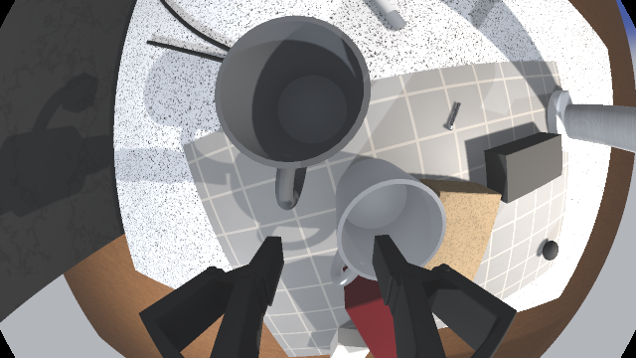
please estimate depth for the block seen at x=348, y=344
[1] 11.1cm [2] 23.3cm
[2] 23.3cm
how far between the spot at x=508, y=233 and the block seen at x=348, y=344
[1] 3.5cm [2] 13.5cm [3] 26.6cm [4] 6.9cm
[3] 26.6cm
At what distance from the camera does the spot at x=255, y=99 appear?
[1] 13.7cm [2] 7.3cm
[1] 13.7cm
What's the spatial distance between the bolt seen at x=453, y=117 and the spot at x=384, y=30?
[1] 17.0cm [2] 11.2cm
[2] 11.2cm
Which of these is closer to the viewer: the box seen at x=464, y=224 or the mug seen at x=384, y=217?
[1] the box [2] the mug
[1] the box
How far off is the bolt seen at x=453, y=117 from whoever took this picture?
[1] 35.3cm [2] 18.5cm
[2] 18.5cm
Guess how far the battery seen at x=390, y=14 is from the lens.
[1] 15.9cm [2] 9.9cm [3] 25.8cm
[1] 15.9cm
